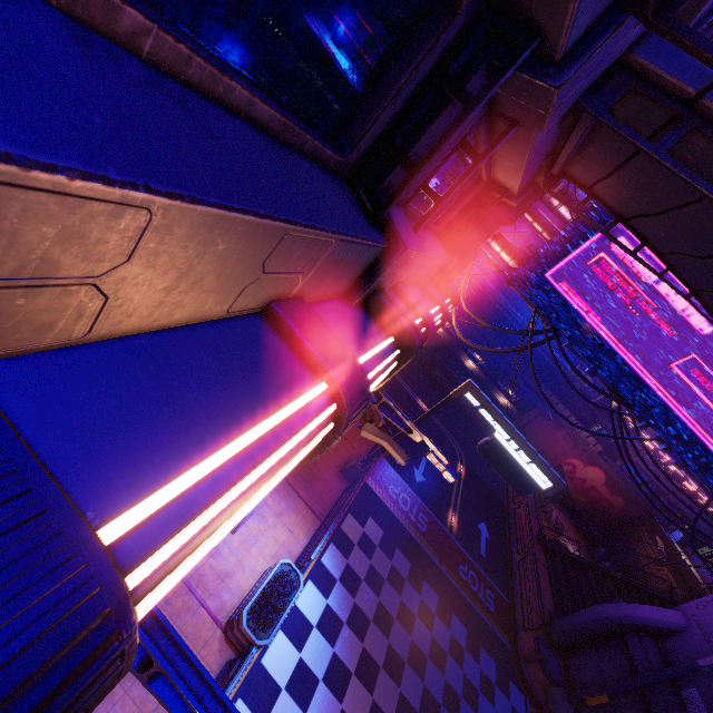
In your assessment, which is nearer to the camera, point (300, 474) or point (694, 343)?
point (694, 343)

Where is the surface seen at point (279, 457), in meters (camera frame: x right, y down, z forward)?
(-0.35, 0.46, 1.62)

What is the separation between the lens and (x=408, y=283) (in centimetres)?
607

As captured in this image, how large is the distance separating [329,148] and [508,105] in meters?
1.96

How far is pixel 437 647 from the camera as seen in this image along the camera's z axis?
13.9 meters

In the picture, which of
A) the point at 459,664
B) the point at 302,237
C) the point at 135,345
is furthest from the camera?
the point at 459,664

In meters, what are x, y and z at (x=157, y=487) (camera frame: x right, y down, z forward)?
(-0.64, 0.42, 1.14)

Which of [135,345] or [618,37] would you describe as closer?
[135,345]

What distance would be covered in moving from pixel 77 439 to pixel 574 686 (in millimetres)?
25693

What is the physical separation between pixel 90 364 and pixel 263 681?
11.8 m

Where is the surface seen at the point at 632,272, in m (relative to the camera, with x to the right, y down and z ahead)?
(8.71, -2.66, 11.27)

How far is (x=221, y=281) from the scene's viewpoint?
1.62m

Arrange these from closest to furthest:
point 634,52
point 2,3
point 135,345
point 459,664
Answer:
point 2,3, point 135,345, point 634,52, point 459,664

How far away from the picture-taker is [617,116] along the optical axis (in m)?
3.97

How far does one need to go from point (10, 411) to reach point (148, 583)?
2.05 feet

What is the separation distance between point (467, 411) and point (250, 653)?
29.9m

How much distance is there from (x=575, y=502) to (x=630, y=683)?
24172mm

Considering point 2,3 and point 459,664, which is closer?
point 2,3

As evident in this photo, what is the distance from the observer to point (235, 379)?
170 cm

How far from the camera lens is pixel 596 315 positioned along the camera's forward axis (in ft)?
40.3

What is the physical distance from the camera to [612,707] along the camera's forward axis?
1577 centimetres

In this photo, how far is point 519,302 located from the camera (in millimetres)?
32469

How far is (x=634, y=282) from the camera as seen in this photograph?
11336 millimetres
